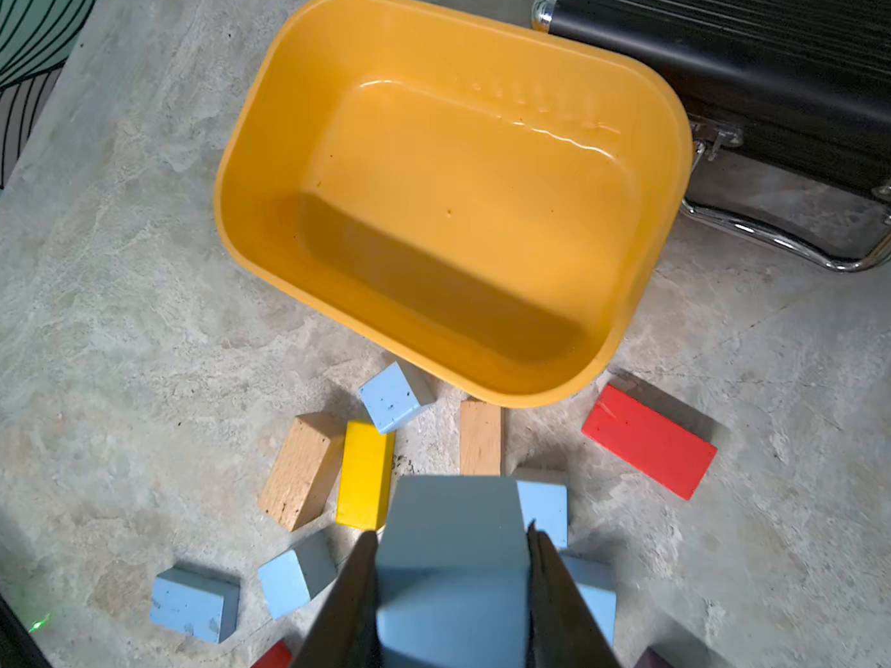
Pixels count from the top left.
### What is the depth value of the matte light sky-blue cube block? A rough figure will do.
That's 7 cm.

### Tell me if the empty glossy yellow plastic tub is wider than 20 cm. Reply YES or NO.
NO

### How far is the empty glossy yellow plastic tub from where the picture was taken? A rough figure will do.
Its depth is about 26 cm.

